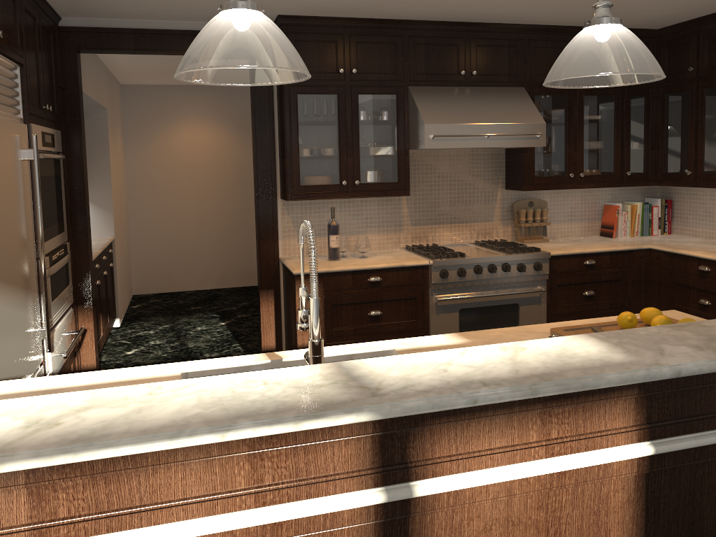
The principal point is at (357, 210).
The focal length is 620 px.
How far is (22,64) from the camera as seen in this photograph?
10.3ft

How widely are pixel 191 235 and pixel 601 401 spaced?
691cm

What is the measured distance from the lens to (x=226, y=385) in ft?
4.71

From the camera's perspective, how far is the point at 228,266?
7.98 m

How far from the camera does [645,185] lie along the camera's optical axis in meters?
5.03

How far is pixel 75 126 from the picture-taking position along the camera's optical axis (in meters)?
4.14

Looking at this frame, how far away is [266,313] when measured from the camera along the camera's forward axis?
180 inches

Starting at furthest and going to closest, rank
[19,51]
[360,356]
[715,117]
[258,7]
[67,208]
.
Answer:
[715,117]
[67,208]
[19,51]
[360,356]
[258,7]

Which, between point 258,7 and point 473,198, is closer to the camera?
point 258,7

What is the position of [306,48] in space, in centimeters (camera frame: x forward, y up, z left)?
(423, 111, 35)

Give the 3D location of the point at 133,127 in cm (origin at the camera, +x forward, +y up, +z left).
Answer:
(755, 101, 275)

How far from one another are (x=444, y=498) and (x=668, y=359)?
26.3 inches

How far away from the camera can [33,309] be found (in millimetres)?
3092

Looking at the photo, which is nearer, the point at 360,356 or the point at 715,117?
the point at 360,356

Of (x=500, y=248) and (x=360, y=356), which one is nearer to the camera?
(x=360, y=356)

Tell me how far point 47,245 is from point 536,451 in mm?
2946

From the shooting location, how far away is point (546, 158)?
4778 mm

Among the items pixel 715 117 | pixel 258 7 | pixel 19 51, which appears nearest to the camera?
pixel 258 7

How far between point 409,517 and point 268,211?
3333mm

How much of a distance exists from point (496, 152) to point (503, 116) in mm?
642

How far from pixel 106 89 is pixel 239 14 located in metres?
5.20

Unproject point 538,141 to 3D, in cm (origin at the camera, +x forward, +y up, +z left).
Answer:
(441, 49, -129)

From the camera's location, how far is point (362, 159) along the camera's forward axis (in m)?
4.39
